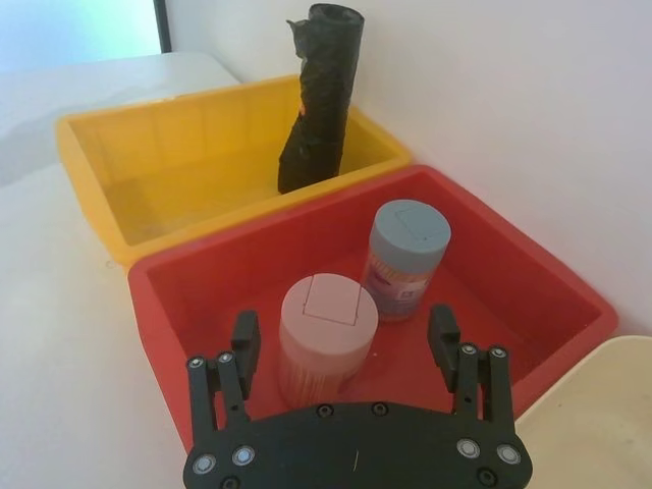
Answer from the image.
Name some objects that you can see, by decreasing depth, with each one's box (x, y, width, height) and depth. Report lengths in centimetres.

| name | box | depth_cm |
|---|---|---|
| yellow plastic bin | [57, 76, 354, 192] | 37.4 |
| red plastic bin | [129, 166, 488, 284] | 29.1 |
| black plastic bag roll | [278, 4, 87, 190] | 27.5 |
| beige plastic bin | [517, 336, 135, 153] | 24.8 |
| pink lidded bottle | [279, 274, 99, 135] | 19.5 |

